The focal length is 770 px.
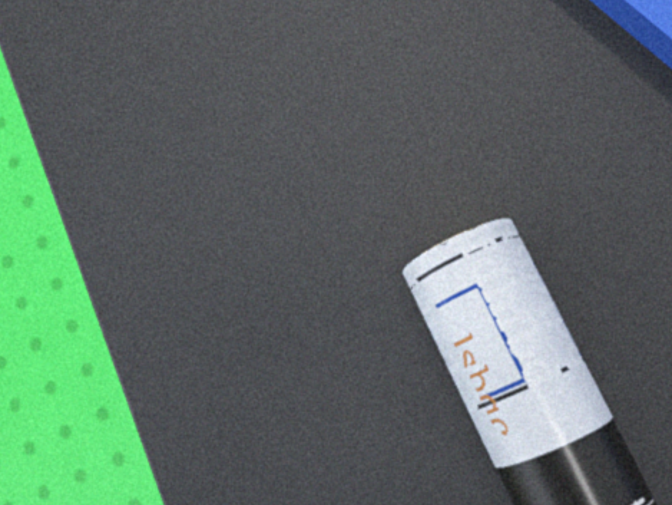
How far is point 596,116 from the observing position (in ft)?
0.466

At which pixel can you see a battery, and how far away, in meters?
[545,421], 0.120 meters

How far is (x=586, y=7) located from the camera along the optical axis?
14.4 cm

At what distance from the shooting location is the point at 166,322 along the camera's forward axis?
164 millimetres

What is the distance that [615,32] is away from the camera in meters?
0.143

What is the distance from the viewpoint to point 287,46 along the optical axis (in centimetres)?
16.2

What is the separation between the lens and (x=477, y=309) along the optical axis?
0.408ft

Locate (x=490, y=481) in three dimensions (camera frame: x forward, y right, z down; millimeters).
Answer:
(141, 29, 42)

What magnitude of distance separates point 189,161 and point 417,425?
7.4 centimetres

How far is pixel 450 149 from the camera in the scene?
150mm

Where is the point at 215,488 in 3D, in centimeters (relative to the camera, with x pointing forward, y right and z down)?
(15.7, -2.5, 4.9)

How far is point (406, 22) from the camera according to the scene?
0.155 metres

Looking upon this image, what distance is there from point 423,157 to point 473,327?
4.1 cm
